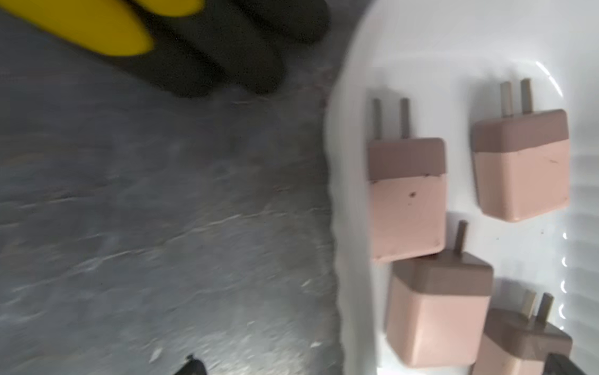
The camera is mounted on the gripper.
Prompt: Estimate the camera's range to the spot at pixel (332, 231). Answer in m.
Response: Approximately 0.159 m.

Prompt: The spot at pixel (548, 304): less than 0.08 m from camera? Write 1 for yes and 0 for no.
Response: 0

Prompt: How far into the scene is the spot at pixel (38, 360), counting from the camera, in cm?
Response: Approximately 14.8 cm.

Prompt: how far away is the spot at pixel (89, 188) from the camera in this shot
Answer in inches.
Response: Approximately 5.8 in.

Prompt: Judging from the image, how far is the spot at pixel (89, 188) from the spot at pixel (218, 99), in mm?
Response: Approximately 55 mm.

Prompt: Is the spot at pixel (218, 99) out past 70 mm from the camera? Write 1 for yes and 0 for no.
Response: 1

